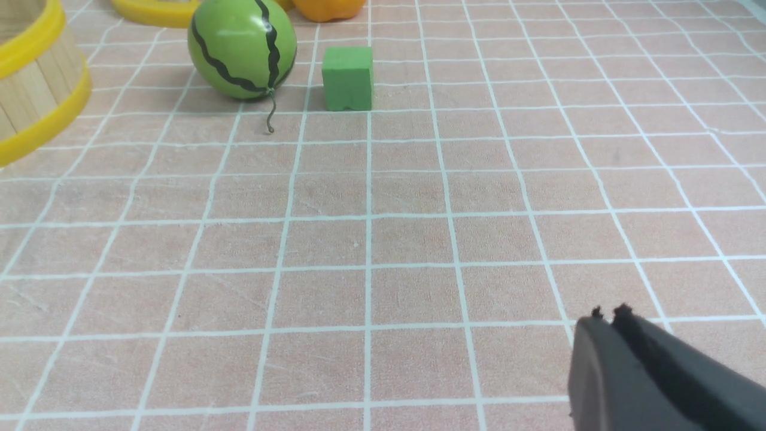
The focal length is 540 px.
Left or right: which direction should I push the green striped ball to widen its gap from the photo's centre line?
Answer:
left
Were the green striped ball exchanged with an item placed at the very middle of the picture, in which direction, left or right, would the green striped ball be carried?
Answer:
right
